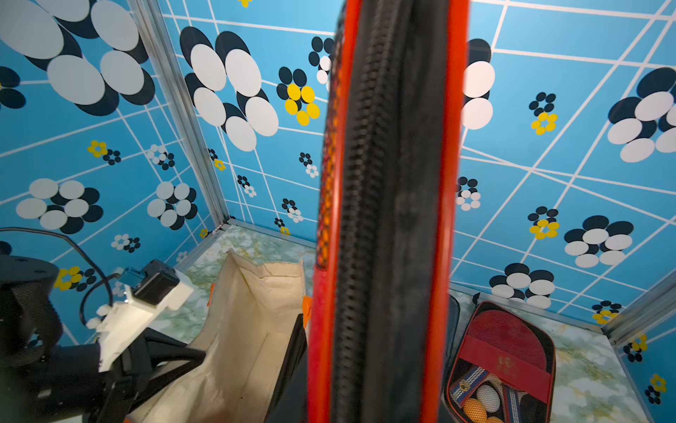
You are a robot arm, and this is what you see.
Seen from the camera, of the surface at <565, 380> and the surface at <226, 343> the further one is the surface at <565, 380>.
Comparing how far the surface at <464, 286> and the surface at <625, 228> are from the camera, the nearer is the surface at <625, 228>.
Relative to the camera, the surface at <119, 177> sits at a depth of 21.1 inches.
The surface at <279, 15> appears at a camera distance of 17.6 inches.
The surface at <105, 152> lies at roughly 19.8 inches from the camera.
Taking depth into account, the surface at <565, 380> and the surface at <226, 343> are 28.1 inches apart.
The real-world distance between the surface at <279, 15> and the surface at <464, 286> is approximately 29.8 inches.
